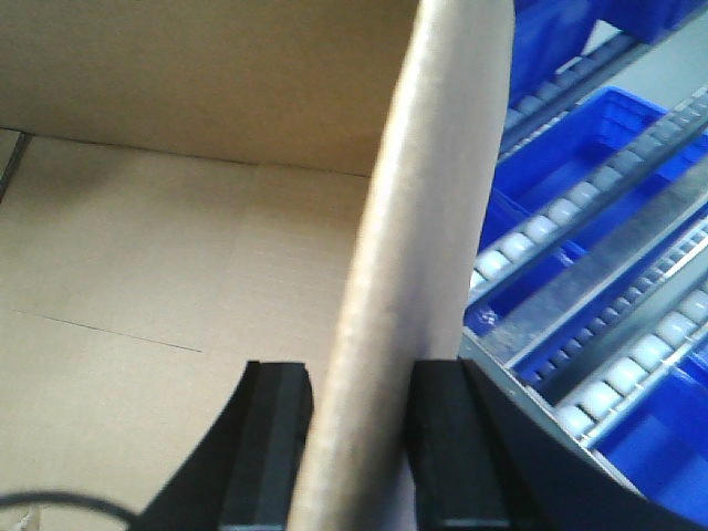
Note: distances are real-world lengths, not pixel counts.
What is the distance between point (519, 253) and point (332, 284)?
1.062 ft

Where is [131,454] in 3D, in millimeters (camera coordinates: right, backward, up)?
(-129, -317, -121)

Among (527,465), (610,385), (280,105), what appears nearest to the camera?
(527,465)

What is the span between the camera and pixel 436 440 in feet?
0.27

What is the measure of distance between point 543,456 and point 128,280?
12.90 inches

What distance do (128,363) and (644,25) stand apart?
0.81m

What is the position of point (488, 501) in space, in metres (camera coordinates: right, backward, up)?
(0.018, -0.072, -0.034)

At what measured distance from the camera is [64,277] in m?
0.36

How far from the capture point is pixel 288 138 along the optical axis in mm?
310

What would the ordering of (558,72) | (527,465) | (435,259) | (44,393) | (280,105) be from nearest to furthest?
(527,465), (435,259), (280,105), (44,393), (558,72)

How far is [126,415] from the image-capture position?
323 millimetres

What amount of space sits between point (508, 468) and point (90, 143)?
394mm

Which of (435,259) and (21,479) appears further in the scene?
(21,479)

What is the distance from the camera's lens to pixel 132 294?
0.35 m

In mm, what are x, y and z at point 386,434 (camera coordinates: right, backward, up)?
(6, -90, -31)

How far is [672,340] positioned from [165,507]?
1.809 feet

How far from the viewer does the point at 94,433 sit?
32.3cm

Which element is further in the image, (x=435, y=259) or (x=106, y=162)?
(x=106, y=162)

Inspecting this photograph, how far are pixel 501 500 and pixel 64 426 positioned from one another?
329 millimetres

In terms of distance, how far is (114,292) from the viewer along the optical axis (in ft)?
1.16

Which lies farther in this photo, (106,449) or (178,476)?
(106,449)

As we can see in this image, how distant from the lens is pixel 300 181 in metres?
0.35

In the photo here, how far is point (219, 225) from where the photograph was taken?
0.35m
